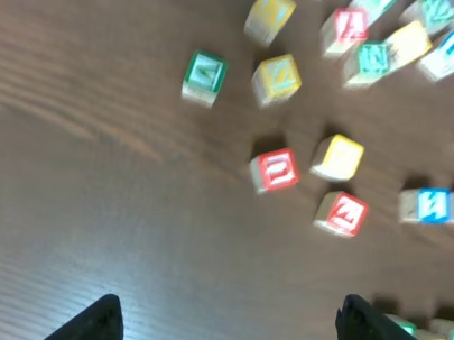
Regarding the picture, is the yellow-faced cube near (339,156) down or up from the yellow cube near (274,7)?
(A) down
(B) up
A
Can you tell if your hand is to the right of the yellow cube near (274,7)?
(A) No
(B) Yes
A
Vertically in the frame, which direction is the yellow block near (278,69) from the yellow-faced cube near (339,156): down or up?
(A) down
(B) up
B
Does shifting the gripper rightward move it away from the yellow-faced cube near (339,156)?
(A) No
(B) Yes
A
Please indicate whether the yellow block near (278,69) is to the left or right of the robot's gripper in the image.
(A) right
(B) left
A
